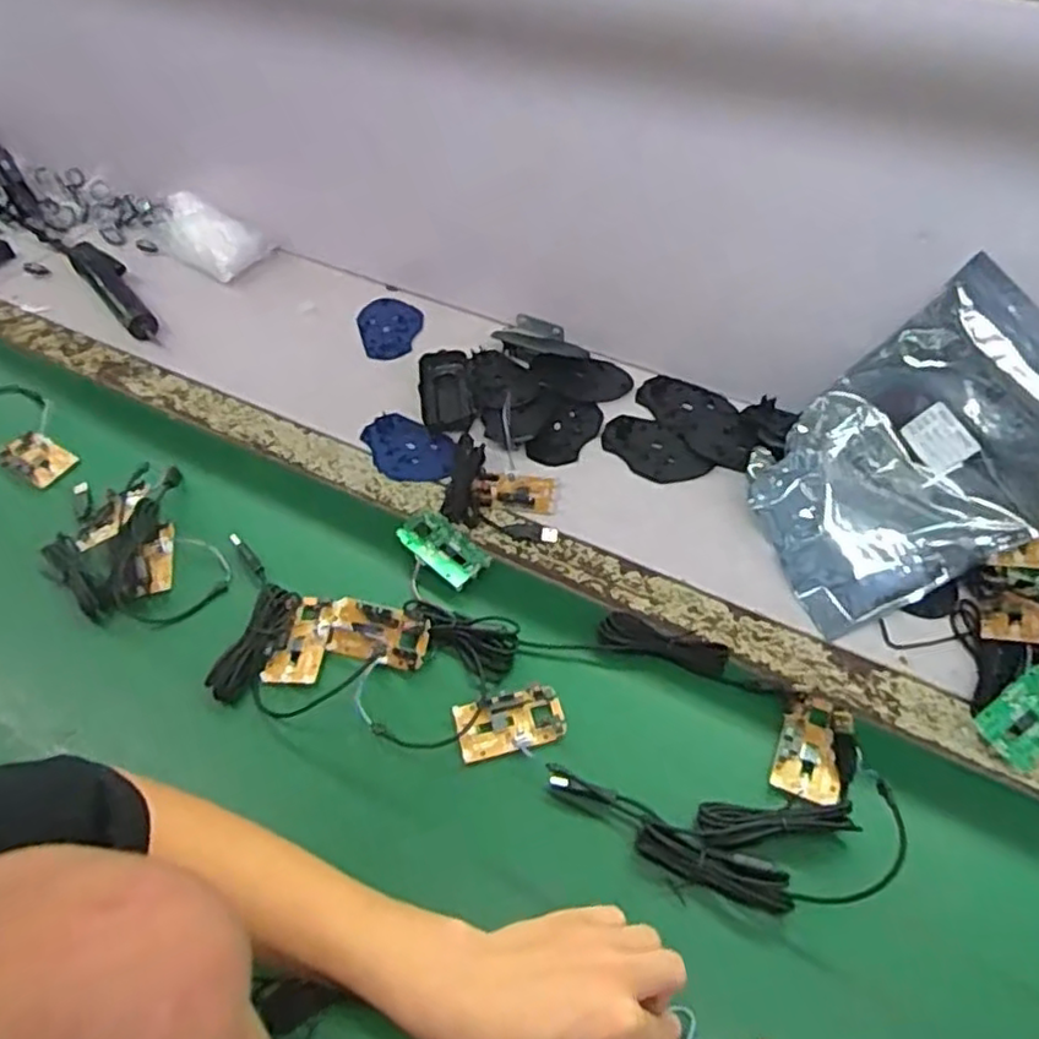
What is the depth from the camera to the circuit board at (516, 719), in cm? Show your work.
Edges: (457, 738), (562, 709)
Physical span across the view ≈ 8.0 cm
Span in the image = √((562 − 457)² + (738 − 709)²) = 109 px
Focal length ≈ 780 px
Distance from the camera = focal length × physical span ÷ span in the image = 780 × 8.0 ÷ 109 = 57.2 cm
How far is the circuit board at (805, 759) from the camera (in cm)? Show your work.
Edges: (807, 699), (808, 802)
Physical span across the view ≈ 7.2 cm
Span in the image = √((808 − 807)² + (802 − 699)²) = 103 px
Distance from the camera = focal length × physical span ÷ span in the image = 780 × 7.2 ÷ 103 = 54.5 cm
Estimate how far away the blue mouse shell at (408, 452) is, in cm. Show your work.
Edges: (362, 431), (450, 473)
Physical span across the view ≈ 9.7 cm
Span in the image = √((450 − 362)² + (473 − 431)²) = 98 px
Distance from the camera = focal length × physical span ÷ span in the image = 780 × 9.7 ÷ 98 = 77.2 cm
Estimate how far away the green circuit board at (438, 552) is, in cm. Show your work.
Edges: (407, 519), (476, 578)
Physical span across the view ≈ 7.7 cm
Span in the image = √((476 − 407)² + (578 − 519)²) = 91 px
Distance from the camera = focal length × physical span ÷ span in the image = 780 × 7.7 ÷ 91 = 66.0 cm
